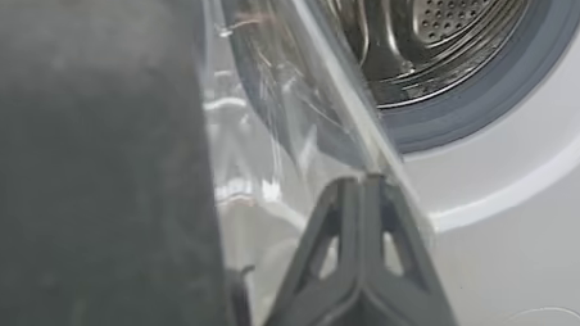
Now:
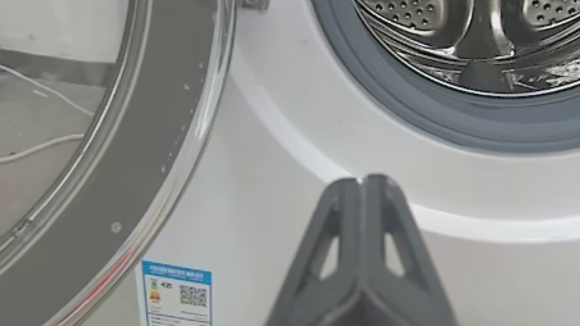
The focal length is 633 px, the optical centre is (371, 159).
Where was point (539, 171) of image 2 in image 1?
[421, 168]
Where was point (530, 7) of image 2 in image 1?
[420, 26]
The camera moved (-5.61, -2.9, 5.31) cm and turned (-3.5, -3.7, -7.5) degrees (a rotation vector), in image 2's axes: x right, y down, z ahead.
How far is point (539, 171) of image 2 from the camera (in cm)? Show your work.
In image 1: (421, 168)
Lens distortion: small
Without the rotation = (421, 168) rotated by (3.5, 3.7, 7.5) degrees = (463, 139)
Parallax in x = 463 − 539 = -76 px
Pixels from centre = 463 − 371 = 92 px
Depth = (focal length × move right − pixels from centre × move ahead) ÷ parallax = (633 × (-5.61) − 92 × 5.31) ÷ (-76) = (-3551.13 − 488.52) ÷ (-76) = -4039.65 ÷ (-76) = 53.2 cm
